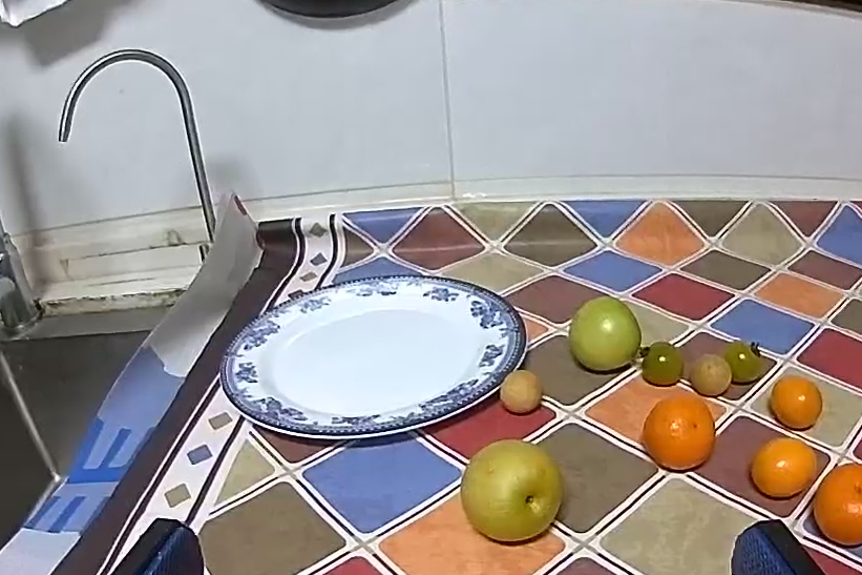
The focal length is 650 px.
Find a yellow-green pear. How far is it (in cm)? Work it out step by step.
Position in the image: (512, 492)
Edges: (459, 491), (563, 491)
Size in the image = 563 − 459 = 104 px
Physical size ≈ 4.9 cm
Distance = focal length × physical size ÷ size in the image = 650 × 4.9 ÷ 104 = 30.6 cm
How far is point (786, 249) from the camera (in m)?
0.59
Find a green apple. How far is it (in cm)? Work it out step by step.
Position in the image: (604, 334)
Edges: (605, 296), (605, 373)
Size in the image = 373 − 296 = 77 px
Physical size ≈ 5.0 cm
Distance = focal length × physical size ÷ size in the image = 650 × 5.0 ÷ 77 = 42.2 cm
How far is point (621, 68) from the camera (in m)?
0.57
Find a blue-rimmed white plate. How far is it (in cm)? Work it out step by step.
Position in the image: (371, 358)
Edges: (220, 378), (525, 336)
Size in the image = √((525 − 220)² + (378 − 336)²) = 308 px
Physical size ≈ 21.7 cm
Distance = focal length × physical size ÷ size in the image = 650 × 21.7 ÷ 308 = 45.8 cm
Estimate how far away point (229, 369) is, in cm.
43.7
